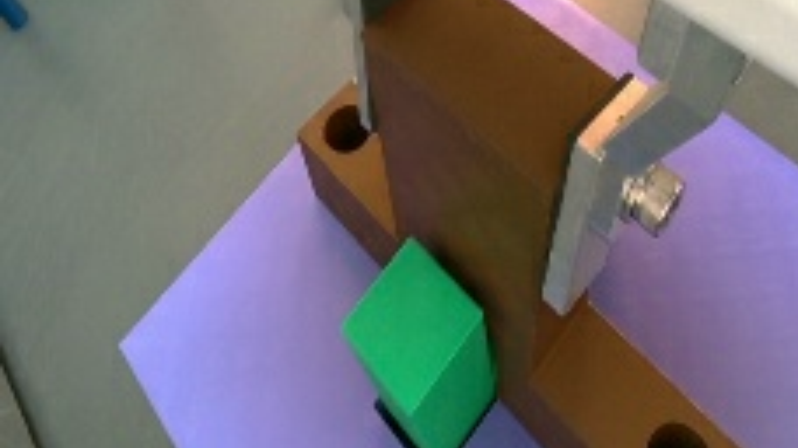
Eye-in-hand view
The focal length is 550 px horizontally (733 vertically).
If I'm looking through this camera, how far away is the green U-shaped block near column 414, row 330? Answer: Estimated at 0.156 m.
Give me the longest visible dimension of the green U-shaped block near column 414, row 330. Answer: 0.057 m end to end.
